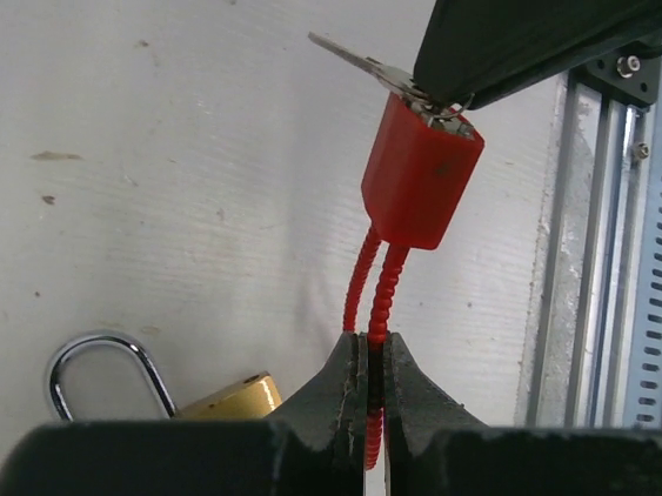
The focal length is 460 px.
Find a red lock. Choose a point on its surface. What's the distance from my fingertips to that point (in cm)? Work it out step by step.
Where the fingertips would meet: pixel (377, 342), depth ≈ 14.9 cm
Red lock: pixel (421, 163), depth ≈ 10.3 cm
Ahead = object depth - fingertip depth = 10.3 - 14.9 = -4.6 cm
Right of the fingertips ≈ 1.0 cm
Down from the fingertips ≈ -4.6 cm
Total distance = sqrt(ahead^2 + right^2 + down^2) = sqrt((-4.6)^2 + 1.0^2 + (-4.6)^2) = 6.6 cm
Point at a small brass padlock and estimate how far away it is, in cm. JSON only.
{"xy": [252, 399], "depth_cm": 18.2}
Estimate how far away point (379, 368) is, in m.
0.111
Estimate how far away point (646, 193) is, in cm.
30.7
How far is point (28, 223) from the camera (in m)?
0.167
